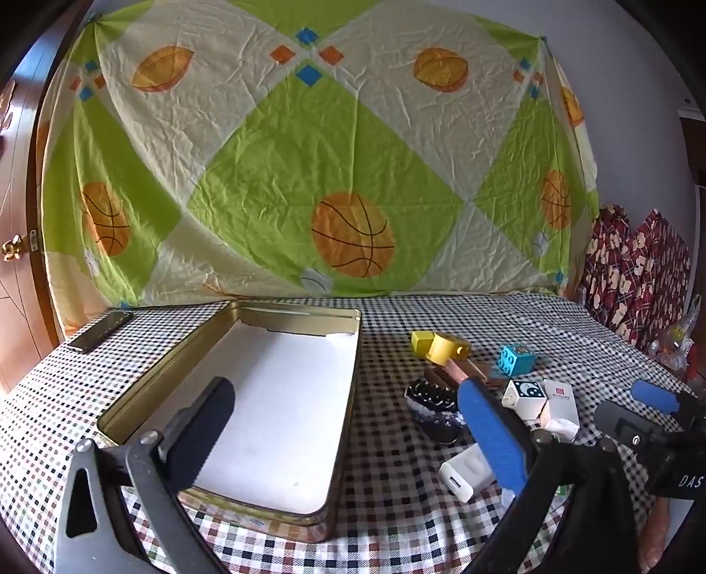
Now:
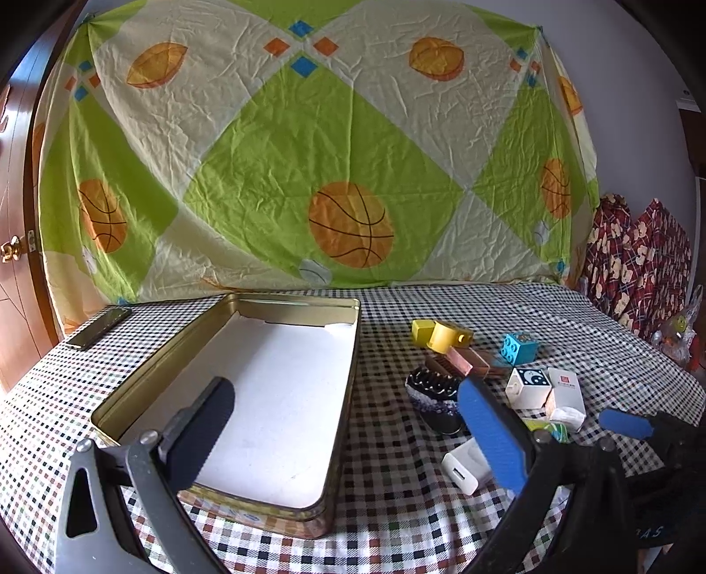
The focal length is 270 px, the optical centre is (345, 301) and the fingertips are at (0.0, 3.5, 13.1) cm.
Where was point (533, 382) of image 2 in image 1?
[529, 394]
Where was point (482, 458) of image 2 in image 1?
[478, 467]
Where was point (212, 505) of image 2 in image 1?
[217, 510]
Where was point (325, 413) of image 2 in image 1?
[327, 422]
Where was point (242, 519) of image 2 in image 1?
[247, 524]
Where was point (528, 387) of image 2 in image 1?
[524, 398]
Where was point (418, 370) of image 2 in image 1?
[417, 382]
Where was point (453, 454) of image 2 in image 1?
[450, 463]
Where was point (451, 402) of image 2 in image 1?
[449, 414]
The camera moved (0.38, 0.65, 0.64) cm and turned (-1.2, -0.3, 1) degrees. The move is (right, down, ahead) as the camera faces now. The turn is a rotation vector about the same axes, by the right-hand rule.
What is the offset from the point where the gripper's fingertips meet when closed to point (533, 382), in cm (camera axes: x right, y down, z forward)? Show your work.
Match in image 1: (529, 394)
Lens distortion: too large to triangulate
Depth by eye ≈ 20.9 cm
Right of the camera ≈ 18.5 cm
Down from the camera ≈ 7.9 cm
From the fingertips = (right, down, depth) − fingertips = (18.5, 7.9, 20.9) − (0.0, 3.5, 13.1) = (18.5, 4.4, 7.8) cm
Between the fingers? no
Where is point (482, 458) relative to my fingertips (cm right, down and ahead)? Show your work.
Match in image 1: (478, 467)
Lens distortion: too large to triangulate
Depth by eye ≈ 15.2 cm
Right of the camera ≈ 9.9 cm
Down from the camera ≈ 11.3 cm
From the fingertips = (right, down, depth) − fingertips = (9.9, 11.3, 15.2) − (0.0, 3.5, 13.1) = (9.9, 7.8, 2.1) cm
Between the fingers? no
